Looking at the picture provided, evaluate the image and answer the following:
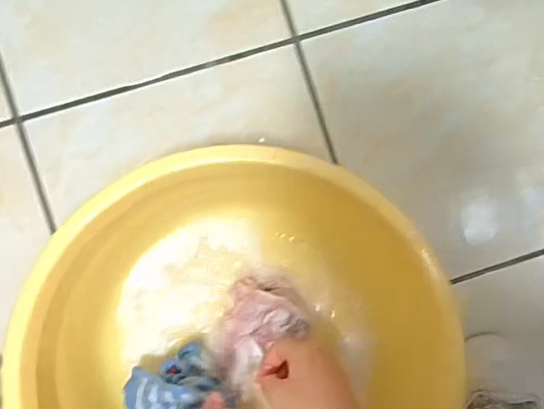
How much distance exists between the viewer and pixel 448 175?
2.103ft

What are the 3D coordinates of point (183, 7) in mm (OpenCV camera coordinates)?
(-94, -214, 616)

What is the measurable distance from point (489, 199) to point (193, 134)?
13.78 inches

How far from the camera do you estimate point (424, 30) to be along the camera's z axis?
0.602m

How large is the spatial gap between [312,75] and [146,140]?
19.0cm

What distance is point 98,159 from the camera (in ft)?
1.928

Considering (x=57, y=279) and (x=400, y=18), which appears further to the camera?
(x=400, y=18)

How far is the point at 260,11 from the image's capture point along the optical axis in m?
0.612

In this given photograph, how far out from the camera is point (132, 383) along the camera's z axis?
543 millimetres

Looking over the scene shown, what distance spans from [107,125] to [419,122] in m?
0.342

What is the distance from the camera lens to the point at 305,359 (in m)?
0.489

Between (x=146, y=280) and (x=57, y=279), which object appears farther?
(x=146, y=280)

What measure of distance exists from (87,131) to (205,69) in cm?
13.9

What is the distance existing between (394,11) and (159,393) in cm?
46.9

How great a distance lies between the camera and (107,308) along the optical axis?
1.820 feet

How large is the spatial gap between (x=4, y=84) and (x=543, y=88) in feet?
1.921

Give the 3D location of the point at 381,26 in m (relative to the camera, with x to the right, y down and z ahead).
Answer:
(0.121, -0.194, 0.601)

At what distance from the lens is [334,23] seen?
0.608 meters

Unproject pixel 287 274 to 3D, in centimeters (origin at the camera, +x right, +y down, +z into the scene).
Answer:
(1.8, 7.6, 59.7)

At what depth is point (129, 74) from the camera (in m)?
0.621
